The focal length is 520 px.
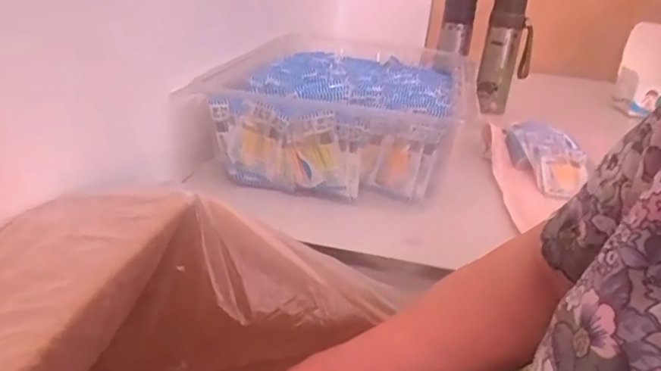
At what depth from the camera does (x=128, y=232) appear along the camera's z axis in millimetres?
357

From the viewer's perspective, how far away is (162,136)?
0.868m

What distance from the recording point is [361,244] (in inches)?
33.71

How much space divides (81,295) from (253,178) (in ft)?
1.287

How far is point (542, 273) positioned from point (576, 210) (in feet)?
0.154

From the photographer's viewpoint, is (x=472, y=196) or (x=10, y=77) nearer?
(x=10, y=77)

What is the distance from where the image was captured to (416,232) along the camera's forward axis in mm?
876

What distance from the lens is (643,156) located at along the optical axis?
27.1 centimetres

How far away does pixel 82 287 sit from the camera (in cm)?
30.1

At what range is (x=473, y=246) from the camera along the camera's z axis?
0.890m

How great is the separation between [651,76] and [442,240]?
630 mm

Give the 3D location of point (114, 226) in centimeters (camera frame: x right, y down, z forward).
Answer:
(-15.2, 2.9, 36.6)

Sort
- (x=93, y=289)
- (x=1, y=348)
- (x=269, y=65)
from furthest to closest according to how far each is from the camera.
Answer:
1. (x=269, y=65)
2. (x=93, y=289)
3. (x=1, y=348)

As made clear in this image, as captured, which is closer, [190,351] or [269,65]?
[190,351]

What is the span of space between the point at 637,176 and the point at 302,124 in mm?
402

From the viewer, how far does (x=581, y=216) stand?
0.314 meters

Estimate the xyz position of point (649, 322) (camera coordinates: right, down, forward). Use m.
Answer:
(0.130, 0.056, 0.212)

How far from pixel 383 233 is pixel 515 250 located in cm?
49.9

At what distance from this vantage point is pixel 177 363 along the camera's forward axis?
454mm

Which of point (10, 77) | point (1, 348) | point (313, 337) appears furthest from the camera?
point (10, 77)

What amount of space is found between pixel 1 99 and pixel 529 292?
579 millimetres

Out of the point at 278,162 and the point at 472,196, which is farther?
the point at 472,196

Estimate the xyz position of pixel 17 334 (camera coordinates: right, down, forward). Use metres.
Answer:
(-0.157, 0.075, 0.261)
